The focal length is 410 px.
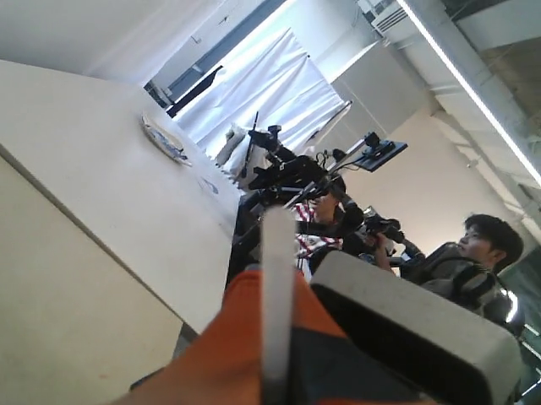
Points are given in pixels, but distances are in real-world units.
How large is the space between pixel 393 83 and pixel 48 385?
6.005 m

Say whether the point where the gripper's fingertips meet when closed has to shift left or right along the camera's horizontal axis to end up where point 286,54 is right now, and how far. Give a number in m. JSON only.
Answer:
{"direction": "right", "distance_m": 0.169}

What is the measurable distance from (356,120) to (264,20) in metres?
1.836

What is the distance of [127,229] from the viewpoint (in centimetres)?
88.1

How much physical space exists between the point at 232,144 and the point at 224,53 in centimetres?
248.0

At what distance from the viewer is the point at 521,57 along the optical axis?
4.665m

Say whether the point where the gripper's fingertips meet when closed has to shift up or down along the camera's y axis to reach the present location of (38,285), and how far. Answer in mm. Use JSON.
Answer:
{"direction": "down", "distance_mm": 106}

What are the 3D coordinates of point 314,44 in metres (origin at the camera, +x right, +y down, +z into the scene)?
(0.615, -1.918, 5.745)

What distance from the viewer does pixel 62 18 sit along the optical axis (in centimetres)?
117.9

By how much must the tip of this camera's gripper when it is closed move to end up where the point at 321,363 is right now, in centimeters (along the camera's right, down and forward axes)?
(0.7, -0.2, -4.9)

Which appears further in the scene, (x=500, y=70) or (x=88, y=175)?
(x=500, y=70)

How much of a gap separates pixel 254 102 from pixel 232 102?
0.698ft

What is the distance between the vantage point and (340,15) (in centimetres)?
574.2

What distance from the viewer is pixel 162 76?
5.075m

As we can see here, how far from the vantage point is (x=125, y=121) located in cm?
149.3

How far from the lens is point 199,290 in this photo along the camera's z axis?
95.0 cm

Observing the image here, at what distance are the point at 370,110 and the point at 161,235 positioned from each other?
5.292 meters

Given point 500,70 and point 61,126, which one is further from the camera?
point 500,70

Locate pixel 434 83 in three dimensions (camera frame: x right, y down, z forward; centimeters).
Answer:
(228.1, -139.1, 580.0)

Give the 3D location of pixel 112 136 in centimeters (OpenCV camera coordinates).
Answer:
(-46.8, -14.1, 124.9)

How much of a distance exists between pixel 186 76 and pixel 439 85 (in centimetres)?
341.0

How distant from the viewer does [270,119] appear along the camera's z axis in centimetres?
405.7

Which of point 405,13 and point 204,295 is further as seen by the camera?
point 405,13

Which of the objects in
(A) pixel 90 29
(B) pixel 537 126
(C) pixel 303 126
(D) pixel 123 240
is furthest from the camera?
(B) pixel 537 126

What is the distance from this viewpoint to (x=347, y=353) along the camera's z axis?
74 mm

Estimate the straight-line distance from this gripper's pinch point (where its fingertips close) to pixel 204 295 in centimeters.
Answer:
87.2

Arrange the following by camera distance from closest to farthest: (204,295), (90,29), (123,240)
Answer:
(123,240), (204,295), (90,29)
